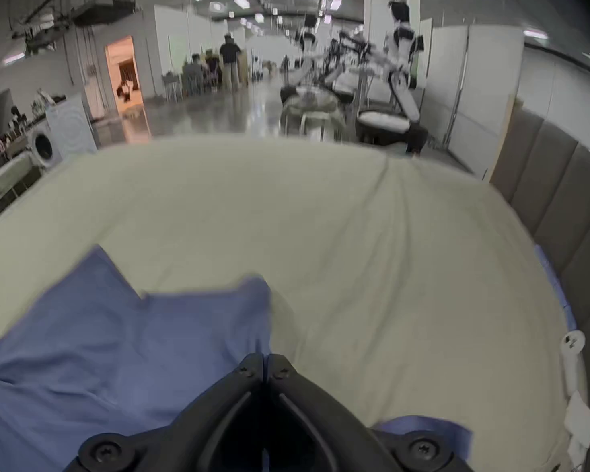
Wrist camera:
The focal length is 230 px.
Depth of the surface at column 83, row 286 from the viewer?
Approx. 9.6 in
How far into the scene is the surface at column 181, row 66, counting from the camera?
Approx. 198.5 in
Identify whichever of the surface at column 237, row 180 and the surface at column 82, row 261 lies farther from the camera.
The surface at column 237, row 180
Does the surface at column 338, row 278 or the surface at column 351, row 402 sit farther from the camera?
The surface at column 338, row 278
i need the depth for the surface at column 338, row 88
Approx. 157.4 in
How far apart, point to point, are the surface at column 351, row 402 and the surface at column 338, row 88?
Approx. 197.0 in
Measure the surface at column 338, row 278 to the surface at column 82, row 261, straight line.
Approx. 17.0 in
